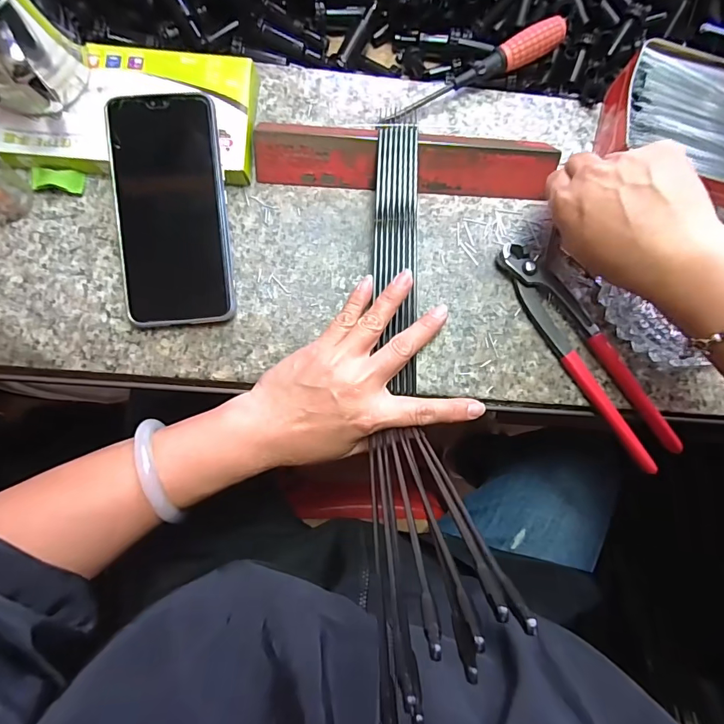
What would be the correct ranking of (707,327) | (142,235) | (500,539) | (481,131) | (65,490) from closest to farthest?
(707,327) < (65,490) < (142,235) < (481,131) < (500,539)

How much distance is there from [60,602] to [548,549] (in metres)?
0.42

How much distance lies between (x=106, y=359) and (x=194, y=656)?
0.20 meters

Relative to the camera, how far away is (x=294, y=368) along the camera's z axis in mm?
289

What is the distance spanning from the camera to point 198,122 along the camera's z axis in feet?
0.98

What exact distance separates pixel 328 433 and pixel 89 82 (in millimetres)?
308

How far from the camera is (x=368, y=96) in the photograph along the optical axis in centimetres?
35.1

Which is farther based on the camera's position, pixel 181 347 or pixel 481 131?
pixel 481 131

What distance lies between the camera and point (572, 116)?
360mm

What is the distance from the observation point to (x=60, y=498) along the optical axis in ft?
0.83

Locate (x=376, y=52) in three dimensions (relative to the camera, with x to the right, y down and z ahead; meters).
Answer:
(0.014, -0.275, 0.382)

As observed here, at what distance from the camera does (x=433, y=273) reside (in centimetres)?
33.2

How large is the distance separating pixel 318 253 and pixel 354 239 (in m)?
0.03

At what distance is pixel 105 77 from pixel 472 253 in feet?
0.99

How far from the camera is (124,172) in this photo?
30.1 centimetres

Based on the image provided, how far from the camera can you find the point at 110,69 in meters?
0.32

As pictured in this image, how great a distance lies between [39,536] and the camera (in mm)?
240

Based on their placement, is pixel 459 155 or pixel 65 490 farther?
pixel 459 155

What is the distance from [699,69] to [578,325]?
210 mm

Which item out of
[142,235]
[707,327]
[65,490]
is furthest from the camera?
[142,235]

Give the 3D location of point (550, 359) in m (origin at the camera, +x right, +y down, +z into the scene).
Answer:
(0.147, -0.002, 0.328)

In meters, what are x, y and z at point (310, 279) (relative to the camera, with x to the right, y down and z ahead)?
(-0.039, -0.062, 0.325)

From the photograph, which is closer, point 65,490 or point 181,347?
point 65,490
